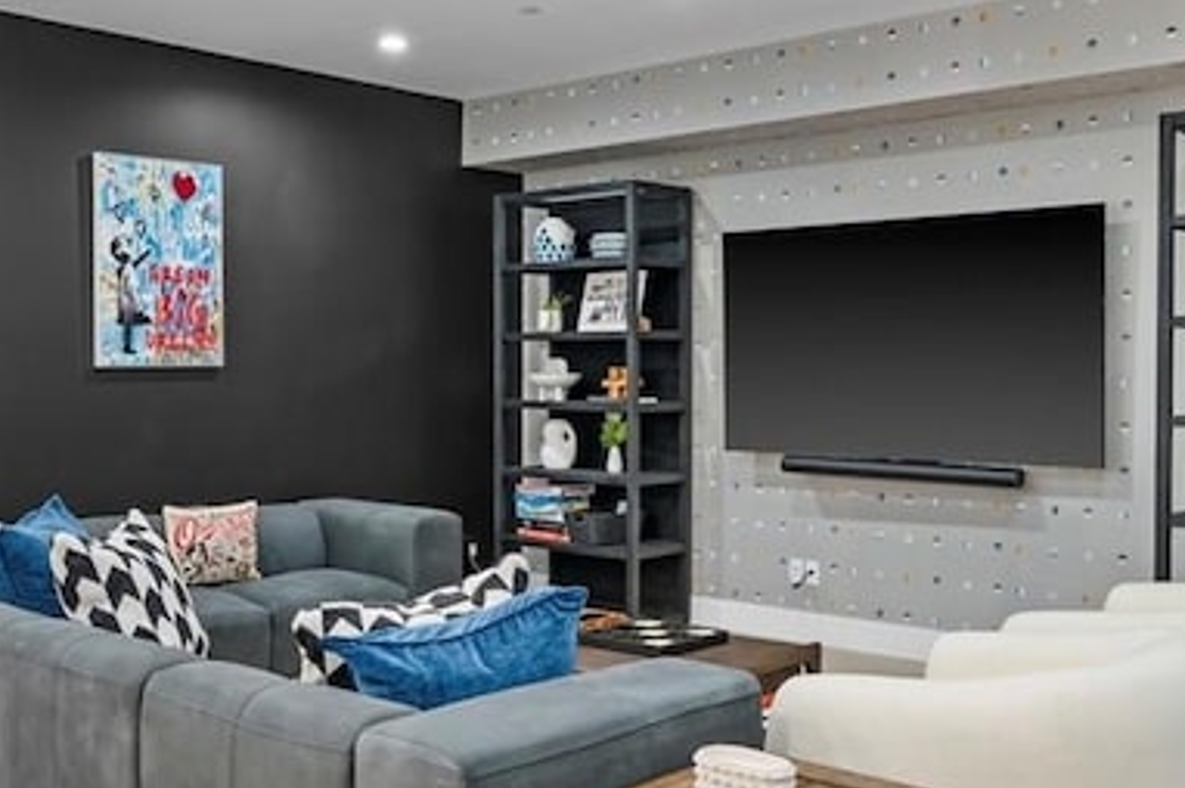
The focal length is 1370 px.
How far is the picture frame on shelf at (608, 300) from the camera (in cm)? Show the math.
Edges: (576, 326), (649, 326)
True span: about 35.1 cm
Apparent span = 649 - 576 = 73 px
Distance = focal length * true span / apparent span = 1370 * 35.1 / 73 = 658.7 cm
